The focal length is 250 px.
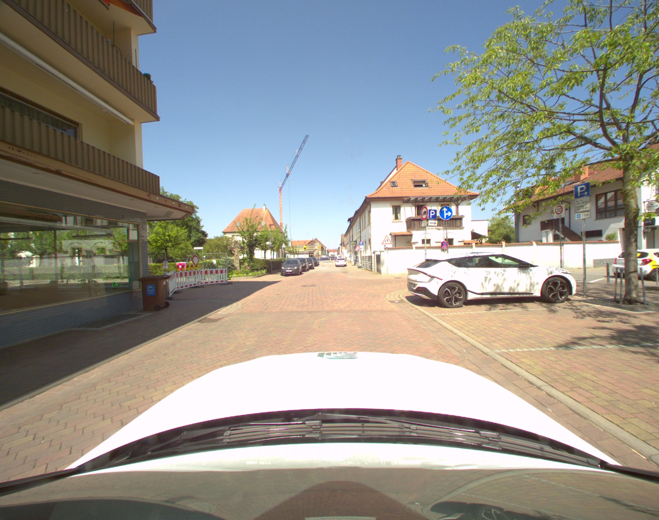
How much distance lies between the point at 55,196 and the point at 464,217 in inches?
923

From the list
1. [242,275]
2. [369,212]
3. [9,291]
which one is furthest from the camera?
[369,212]

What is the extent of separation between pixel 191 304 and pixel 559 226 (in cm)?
3162

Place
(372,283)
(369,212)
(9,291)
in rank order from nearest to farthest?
(9,291) → (372,283) → (369,212)

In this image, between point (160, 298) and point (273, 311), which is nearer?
point (273, 311)

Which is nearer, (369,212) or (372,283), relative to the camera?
(372,283)

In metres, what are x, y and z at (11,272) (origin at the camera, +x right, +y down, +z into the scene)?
(-10.78, 0.46, 8.23)

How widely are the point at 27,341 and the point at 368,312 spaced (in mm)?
7222

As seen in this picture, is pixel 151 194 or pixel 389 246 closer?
pixel 151 194

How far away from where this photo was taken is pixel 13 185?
15.9 feet

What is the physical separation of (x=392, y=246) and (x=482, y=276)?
1585 cm

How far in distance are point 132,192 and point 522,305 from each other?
10423 millimetres

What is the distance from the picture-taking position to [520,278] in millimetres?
7013

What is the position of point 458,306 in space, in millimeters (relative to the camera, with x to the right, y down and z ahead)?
(3511, 1335, 6980)

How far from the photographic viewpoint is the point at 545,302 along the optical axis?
709cm

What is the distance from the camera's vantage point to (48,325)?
17.5 ft

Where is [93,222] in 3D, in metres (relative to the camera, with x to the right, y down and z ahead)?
(-7.46, -1.11, 7.65)

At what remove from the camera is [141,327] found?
571cm

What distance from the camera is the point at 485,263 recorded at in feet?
23.4

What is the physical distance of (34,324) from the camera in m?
5.09

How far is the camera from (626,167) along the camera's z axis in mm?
6057

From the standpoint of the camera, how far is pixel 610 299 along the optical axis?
6825 millimetres

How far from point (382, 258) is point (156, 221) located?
13.9 metres
